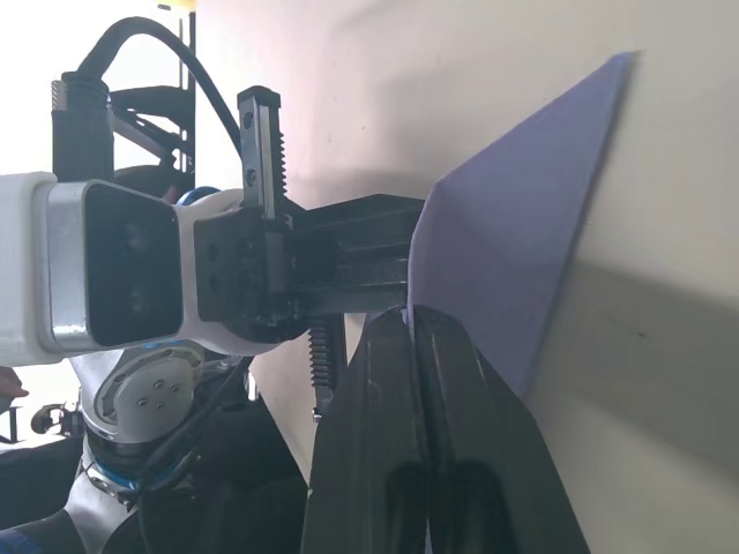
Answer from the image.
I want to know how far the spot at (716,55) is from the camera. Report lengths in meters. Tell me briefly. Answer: Looks like 0.082 meters.
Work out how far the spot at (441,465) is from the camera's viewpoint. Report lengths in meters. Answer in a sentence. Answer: It's 0.060 meters away.
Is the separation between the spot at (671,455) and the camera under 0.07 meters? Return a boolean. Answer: false
